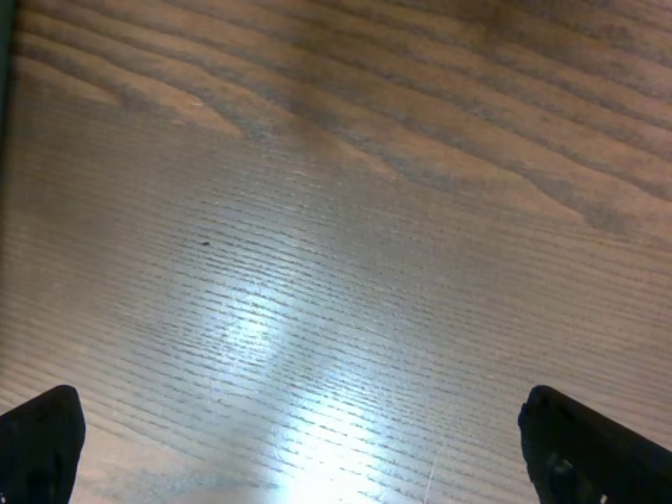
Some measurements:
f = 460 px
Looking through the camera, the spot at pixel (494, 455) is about 9.6 inches away.
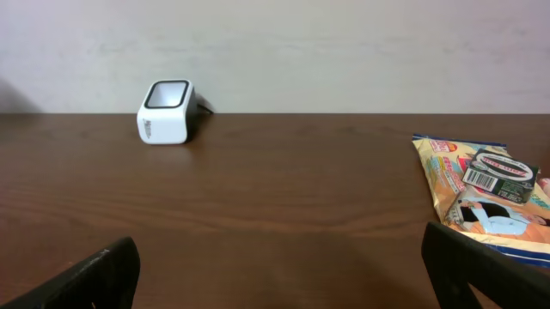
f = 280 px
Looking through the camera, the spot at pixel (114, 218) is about 13.8 inches away.
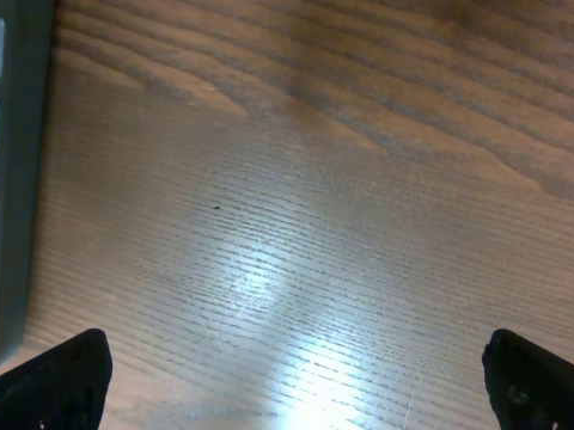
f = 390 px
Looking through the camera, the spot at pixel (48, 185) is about 9.4 inches away.
